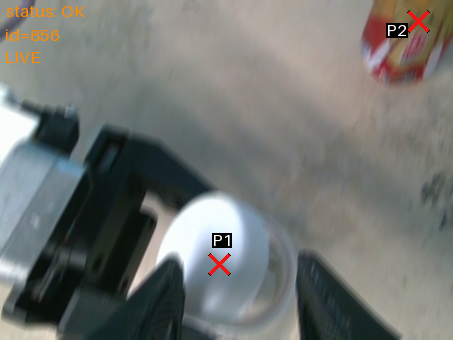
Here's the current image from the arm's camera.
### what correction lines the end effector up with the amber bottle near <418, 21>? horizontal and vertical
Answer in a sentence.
Go 134 millimetres to the right and 46 millimetres up.

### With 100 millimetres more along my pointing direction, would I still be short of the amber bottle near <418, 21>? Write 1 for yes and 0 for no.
1

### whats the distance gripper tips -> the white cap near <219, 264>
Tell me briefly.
My estimate: 8 millimetres.

